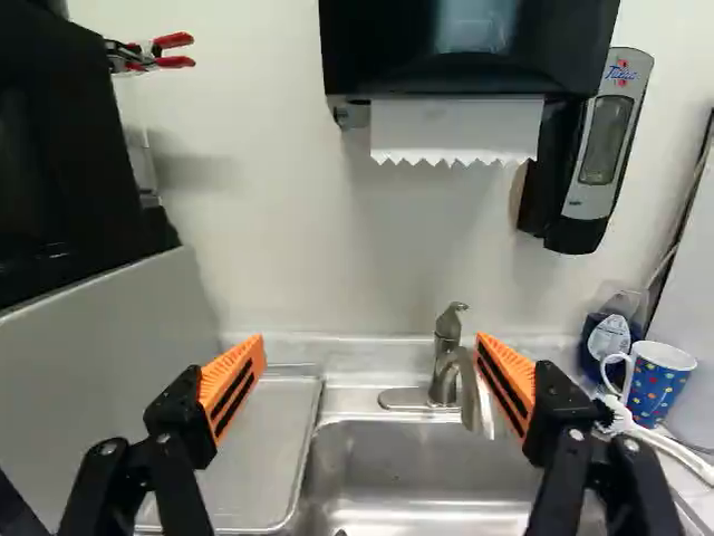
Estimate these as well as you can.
- Depth order question: does the soap bottle located at x=608, y=335 come after the spot at x=491, y=383 going away from the camera? True or false?
= True.
- Along the viewing direction, how far away is the spot at x=359, y=105? Measure in m. Just the number.
= 0.314
- Estimate the camera's range to the dotted mug located at x=661, y=383. Measure in m. Just the number.
= 0.430
- If you measured straight from the spot at x=653, y=440 to the dotted mug located at x=661, y=383 with a ruler, what would you get? Measure in m. Just the number.
= 0.097
- Depth reading at the spot at x=653, y=440? Measure in m. Just the number.
= 0.428
- What distance separates the spot at x=336, y=390 from the camera? Measure in m. Just the number.
= 0.576
